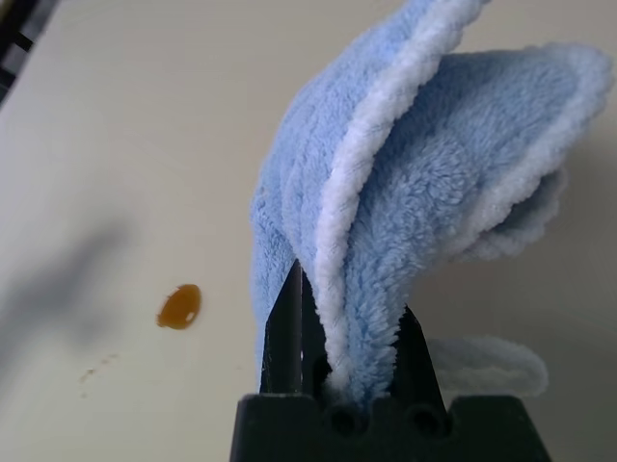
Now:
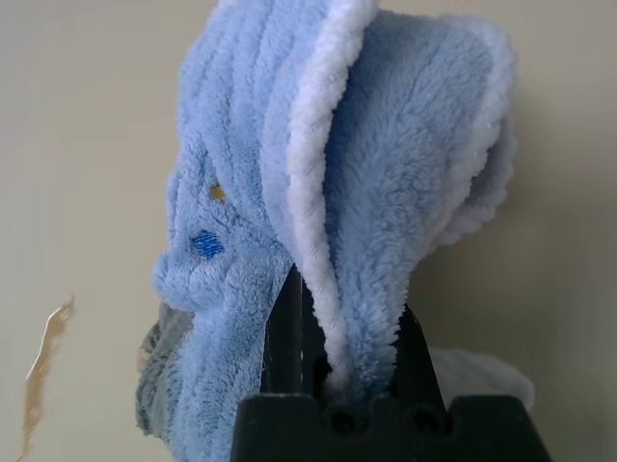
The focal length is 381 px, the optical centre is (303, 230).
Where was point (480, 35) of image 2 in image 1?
moved
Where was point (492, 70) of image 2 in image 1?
moved
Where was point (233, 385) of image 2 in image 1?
hidden
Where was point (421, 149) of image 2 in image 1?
moved
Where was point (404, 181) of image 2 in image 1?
moved
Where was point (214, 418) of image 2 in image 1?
hidden
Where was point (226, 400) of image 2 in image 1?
hidden
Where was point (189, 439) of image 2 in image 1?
hidden
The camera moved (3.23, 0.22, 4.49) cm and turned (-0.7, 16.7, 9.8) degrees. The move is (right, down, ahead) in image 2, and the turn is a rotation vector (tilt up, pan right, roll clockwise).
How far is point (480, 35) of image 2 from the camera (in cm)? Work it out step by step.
Match in image 1: it moved, so can't triangulate
Estimated depth ~ 8.0 cm
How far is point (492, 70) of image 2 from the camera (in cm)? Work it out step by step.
Match in image 1: it moved, so can't triangulate
Estimated depth ~ 7.9 cm
